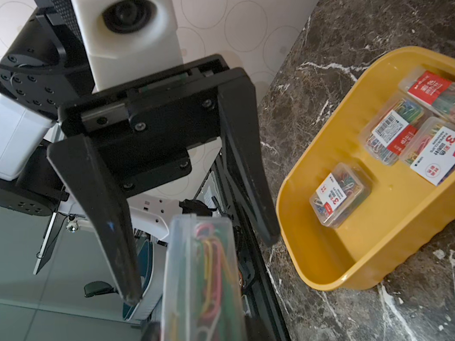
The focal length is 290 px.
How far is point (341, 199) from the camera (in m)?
0.362
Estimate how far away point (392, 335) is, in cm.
29.2
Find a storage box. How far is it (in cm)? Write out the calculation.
Location: (353, 275)
Endpoints: (336, 108), (442, 229)
Apparent size = √((442 - 336)² + (229 - 108)²) = 161 px
Real size ≈ 16.5 cm
Depth = focal length × real size / apparent size = 290 × 16.5 / 161 = 29.7 cm
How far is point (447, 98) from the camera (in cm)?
26.0
